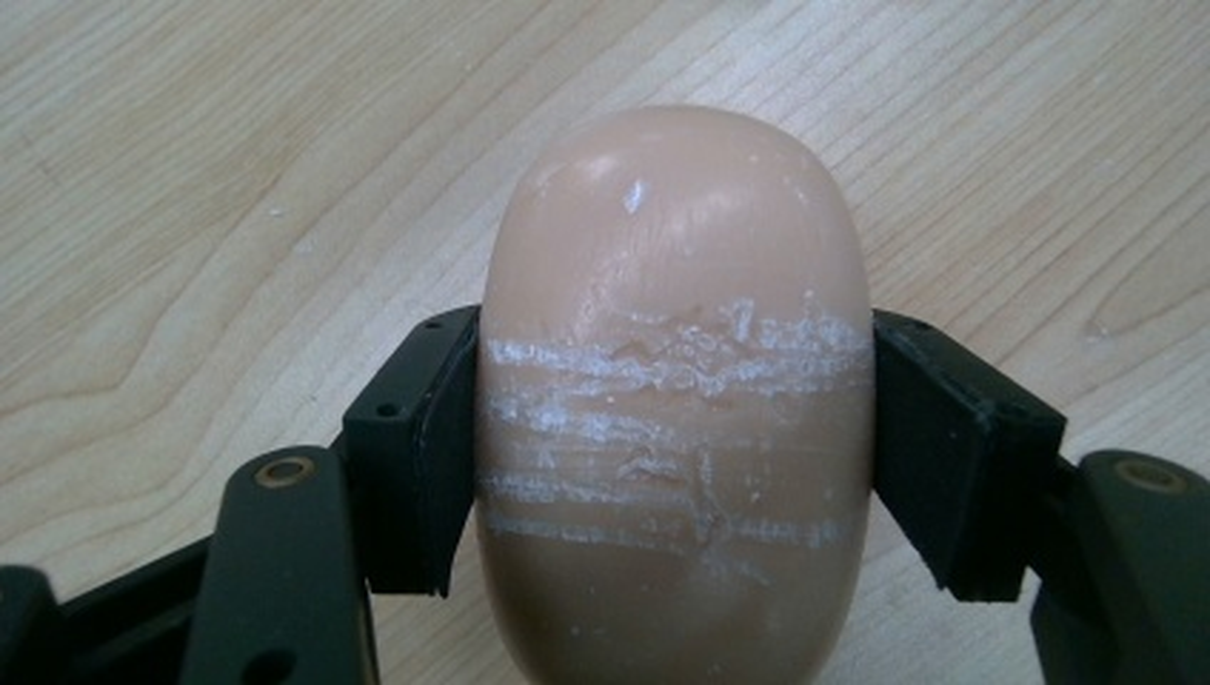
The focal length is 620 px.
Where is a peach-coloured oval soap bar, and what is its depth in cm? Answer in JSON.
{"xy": [674, 429], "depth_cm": 7.3}
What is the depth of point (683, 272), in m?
0.07
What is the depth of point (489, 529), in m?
0.08
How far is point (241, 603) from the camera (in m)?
0.05
